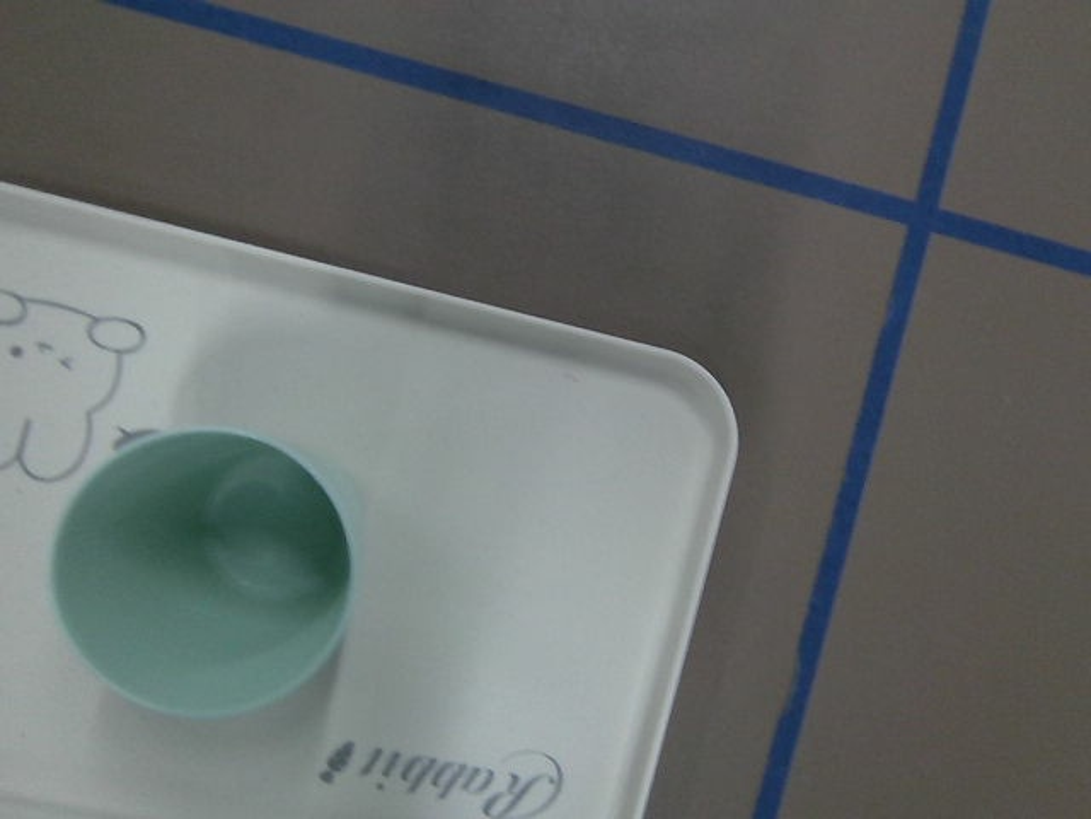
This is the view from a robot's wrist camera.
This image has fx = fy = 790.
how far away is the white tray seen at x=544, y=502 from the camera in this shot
~29.8 centimetres
